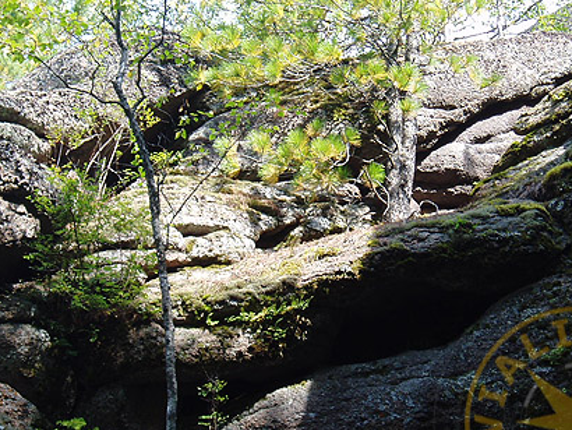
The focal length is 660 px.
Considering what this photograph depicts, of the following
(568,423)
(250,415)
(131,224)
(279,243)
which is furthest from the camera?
(279,243)

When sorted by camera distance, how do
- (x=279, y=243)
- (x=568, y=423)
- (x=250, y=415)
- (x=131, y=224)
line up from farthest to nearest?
(x=279, y=243), (x=131, y=224), (x=250, y=415), (x=568, y=423)

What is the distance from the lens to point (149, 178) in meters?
6.12

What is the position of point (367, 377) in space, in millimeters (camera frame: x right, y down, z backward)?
(808, 1609, -6460)

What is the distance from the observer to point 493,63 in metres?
11.1

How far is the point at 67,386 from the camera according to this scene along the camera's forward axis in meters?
7.17

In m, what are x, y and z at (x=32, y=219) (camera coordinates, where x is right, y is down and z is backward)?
(-2.94, 0.06, -7.65)

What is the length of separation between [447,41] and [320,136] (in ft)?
10.9

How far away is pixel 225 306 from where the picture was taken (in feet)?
23.3

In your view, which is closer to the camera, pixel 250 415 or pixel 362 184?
pixel 250 415

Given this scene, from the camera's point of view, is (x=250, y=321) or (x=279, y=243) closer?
(x=250, y=321)

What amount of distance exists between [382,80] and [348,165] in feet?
6.49

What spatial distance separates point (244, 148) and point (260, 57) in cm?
218

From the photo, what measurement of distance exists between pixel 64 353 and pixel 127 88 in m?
5.03

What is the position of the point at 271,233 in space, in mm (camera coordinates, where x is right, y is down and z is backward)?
(-212, 274, -9491)

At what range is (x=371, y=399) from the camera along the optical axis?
6.12 meters

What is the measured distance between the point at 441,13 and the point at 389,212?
105 inches

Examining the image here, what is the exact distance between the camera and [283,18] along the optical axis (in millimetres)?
9274

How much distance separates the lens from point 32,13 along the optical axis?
6.40 metres

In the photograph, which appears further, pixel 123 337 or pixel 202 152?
pixel 202 152

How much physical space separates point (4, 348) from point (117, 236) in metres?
2.05

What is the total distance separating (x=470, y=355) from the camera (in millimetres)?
6172

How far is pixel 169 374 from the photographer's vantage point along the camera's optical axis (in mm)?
5530
